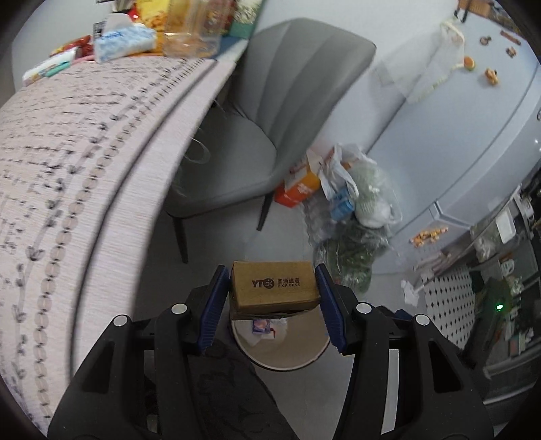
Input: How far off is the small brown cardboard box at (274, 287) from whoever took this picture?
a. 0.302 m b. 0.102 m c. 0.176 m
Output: b
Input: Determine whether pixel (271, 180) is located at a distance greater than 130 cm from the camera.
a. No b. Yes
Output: a
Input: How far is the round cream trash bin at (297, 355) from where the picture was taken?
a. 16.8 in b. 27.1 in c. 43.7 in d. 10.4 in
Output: a
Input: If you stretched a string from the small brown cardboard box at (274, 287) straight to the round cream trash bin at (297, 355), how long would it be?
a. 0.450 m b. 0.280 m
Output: a
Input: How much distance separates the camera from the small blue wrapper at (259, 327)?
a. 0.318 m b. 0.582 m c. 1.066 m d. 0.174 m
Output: b
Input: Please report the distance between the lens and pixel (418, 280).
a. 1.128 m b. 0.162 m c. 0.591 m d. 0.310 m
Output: a
